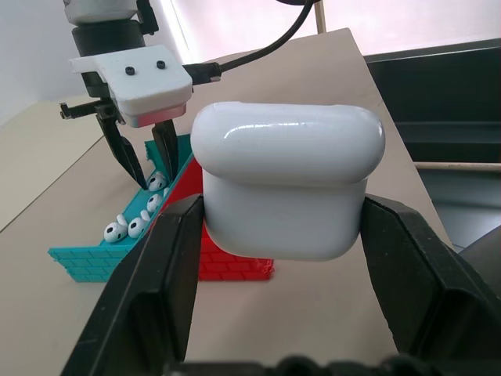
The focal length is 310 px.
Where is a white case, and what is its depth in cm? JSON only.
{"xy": [286, 189], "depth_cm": 8.9}
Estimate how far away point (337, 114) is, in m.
0.08
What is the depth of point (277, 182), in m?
0.09
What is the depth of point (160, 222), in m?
0.08
